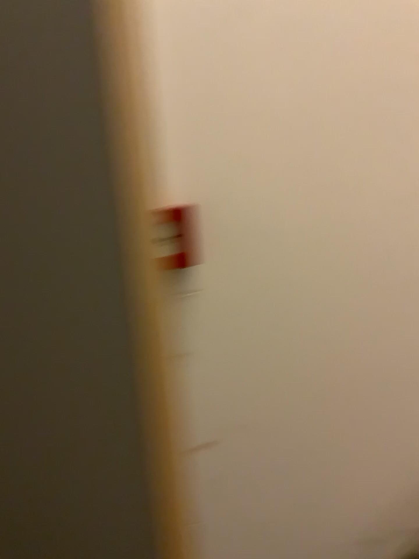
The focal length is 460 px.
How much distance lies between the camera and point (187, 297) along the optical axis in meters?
0.70

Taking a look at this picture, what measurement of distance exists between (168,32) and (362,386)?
0.62 m

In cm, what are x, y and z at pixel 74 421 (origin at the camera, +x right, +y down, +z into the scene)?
(-7, 8, 24)

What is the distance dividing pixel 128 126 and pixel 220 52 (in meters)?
0.52

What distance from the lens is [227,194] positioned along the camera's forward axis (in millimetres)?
692

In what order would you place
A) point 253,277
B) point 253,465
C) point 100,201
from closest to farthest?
point 100,201 < point 253,277 < point 253,465

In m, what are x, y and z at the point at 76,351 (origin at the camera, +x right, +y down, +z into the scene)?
(-0.07, 0.04, 0.23)

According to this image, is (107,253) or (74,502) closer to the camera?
(107,253)

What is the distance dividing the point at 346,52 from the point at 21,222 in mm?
621

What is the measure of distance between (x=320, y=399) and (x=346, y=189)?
1.12 feet

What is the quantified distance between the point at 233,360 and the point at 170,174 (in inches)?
12.0

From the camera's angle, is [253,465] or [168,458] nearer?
[168,458]

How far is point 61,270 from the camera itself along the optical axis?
0.73 ft

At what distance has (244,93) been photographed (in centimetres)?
67

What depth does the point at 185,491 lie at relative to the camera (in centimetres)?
74

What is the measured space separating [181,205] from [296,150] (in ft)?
0.63

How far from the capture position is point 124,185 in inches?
8.3

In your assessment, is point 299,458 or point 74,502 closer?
point 74,502

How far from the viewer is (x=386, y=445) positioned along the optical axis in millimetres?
798

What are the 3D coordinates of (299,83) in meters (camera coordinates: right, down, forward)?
(0.13, -0.28, 0.68)

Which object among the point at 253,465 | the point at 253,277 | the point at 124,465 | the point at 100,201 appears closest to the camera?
the point at 100,201

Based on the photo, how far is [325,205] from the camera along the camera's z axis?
0.71m

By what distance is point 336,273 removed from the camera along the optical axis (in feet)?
2.41
